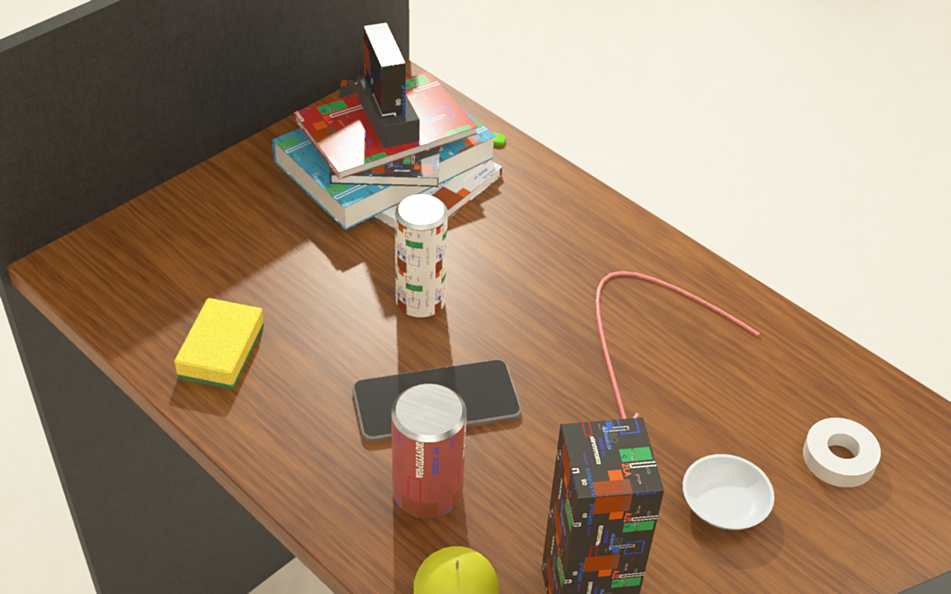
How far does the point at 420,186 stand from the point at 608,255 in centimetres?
23.2

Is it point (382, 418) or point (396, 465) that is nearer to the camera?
point (396, 465)

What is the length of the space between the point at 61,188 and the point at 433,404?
0.538m

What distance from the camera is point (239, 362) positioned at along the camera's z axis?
1.292 meters

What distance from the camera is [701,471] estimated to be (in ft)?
4.024

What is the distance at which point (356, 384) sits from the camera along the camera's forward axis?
1.291 metres

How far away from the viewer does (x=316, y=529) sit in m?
1.178

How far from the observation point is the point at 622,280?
4.664ft

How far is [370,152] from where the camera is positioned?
144.8 centimetres

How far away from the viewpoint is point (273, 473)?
1.220 metres

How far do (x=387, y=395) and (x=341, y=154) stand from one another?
31.1 cm

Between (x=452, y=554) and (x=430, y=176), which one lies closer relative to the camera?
(x=452, y=554)

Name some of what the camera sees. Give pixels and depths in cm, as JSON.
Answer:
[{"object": "box", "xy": [601, 508], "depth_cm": 97.6}, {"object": "phone", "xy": [468, 380], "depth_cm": 130.0}]

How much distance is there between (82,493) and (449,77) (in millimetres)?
1786

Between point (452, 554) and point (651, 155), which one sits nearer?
point (452, 554)

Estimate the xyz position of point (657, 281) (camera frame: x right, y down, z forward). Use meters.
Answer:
(0.201, -0.017, 1.417)

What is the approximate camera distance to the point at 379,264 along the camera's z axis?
1425 mm

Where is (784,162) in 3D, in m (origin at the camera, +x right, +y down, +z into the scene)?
(0.732, -0.319, 3.042)
